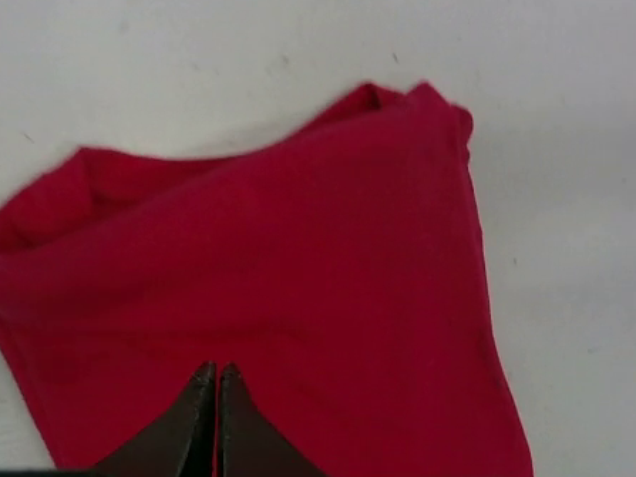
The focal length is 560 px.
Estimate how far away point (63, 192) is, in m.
0.241
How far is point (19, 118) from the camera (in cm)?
23.6
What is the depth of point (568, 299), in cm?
32.7
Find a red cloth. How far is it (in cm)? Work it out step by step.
Position in the image: (312, 259)
Edges: (7, 361), (485, 278)
Apparent size = √((485 − 7)² + (361 − 278)²) = 485 px
True size ≈ 24.6 cm
Depth = focal length × true size / apparent size = 560 × 24.6 / 485 = 28.4 cm
